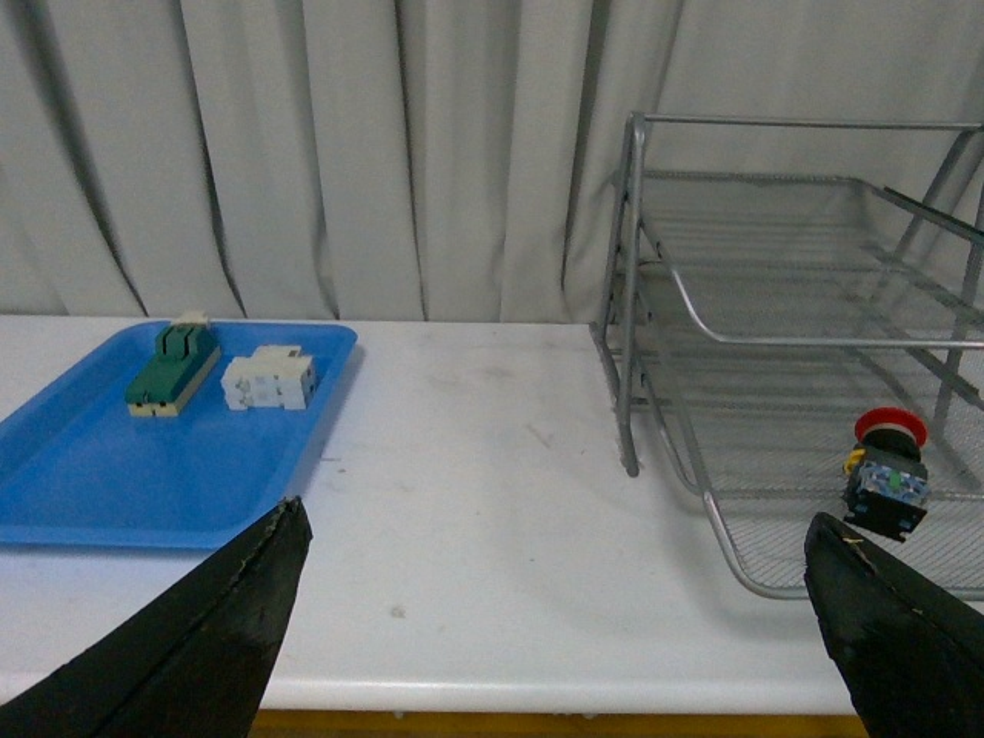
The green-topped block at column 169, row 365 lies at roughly 580 mm from the camera.
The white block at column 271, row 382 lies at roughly 556 mm from the camera.
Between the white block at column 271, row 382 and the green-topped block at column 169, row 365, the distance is 110 mm.
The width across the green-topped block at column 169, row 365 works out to 53 mm.
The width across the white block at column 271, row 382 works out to 81 mm.
